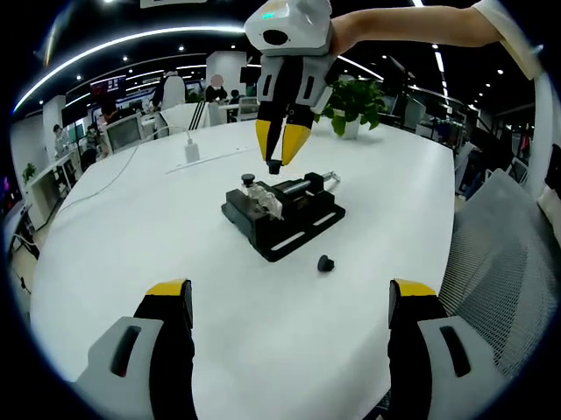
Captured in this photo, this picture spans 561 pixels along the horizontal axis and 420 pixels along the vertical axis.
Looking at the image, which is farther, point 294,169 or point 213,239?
point 294,169

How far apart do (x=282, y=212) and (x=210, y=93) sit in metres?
4.14

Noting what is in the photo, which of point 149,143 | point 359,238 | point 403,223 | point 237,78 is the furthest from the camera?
point 237,78

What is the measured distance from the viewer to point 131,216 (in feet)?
0.82

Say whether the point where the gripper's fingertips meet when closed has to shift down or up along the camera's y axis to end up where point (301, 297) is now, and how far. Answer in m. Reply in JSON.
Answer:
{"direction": "down", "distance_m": 0.030}

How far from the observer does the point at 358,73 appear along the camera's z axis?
165.04 inches

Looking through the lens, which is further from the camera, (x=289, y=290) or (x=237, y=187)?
(x=237, y=187)

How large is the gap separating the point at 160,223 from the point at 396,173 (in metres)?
0.56

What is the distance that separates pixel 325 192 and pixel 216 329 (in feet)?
0.79

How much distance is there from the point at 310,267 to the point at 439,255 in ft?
0.66

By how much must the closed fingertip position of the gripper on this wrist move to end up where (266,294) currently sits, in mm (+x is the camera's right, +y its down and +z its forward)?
(-23, 28, 50)

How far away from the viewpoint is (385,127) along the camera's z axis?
4.721ft

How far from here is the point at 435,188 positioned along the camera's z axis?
39.7cm

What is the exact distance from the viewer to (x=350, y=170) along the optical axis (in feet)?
1.45

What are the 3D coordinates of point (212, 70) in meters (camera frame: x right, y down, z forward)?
(-2.306, -4.195, 4.332)

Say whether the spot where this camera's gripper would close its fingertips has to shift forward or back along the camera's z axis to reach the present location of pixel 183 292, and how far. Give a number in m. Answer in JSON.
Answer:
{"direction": "back", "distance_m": 0.033}

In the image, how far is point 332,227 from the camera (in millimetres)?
255

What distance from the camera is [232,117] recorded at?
3.31m

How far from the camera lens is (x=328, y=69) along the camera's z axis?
0.14m

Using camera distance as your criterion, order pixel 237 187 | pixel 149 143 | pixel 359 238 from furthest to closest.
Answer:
pixel 149 143 > pixel 237 187 > pixel 359 238

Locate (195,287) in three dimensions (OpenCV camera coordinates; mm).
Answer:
(-94, 85, 163)

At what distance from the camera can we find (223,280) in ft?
0.57

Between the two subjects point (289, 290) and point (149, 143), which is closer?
point (289, 290)

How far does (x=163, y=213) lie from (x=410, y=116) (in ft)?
17.19

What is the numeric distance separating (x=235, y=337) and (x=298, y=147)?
18.8cm

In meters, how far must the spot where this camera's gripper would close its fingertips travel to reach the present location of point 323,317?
0.06

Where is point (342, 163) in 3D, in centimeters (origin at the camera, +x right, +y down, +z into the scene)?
(15.1, -11.4, 48.1)
